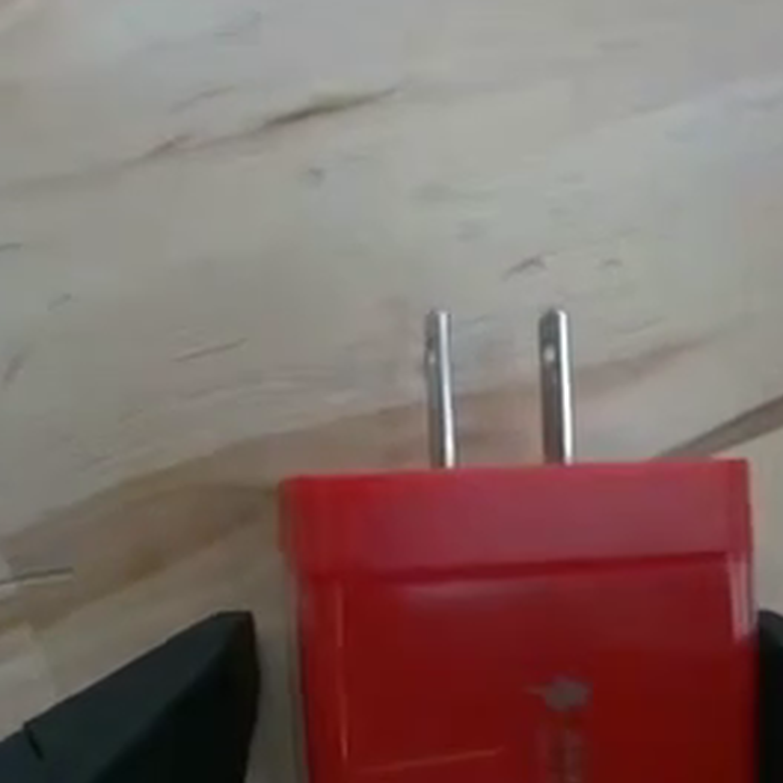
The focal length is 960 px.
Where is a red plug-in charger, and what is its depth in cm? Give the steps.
Position in the image: (526, 591)
Endpoints: (301, 662), (752, 651)
Span in the image = √((752 - 301)² + (662 - 651)²) = 451 px
Actual span ≈ 4.4 cm
Depth = focal length · actual span / span in the image = 960 · 4.4 / 451 = 9.4 cm
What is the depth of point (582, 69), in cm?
11.9
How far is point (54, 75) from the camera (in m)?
0.107
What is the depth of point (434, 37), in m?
0.116
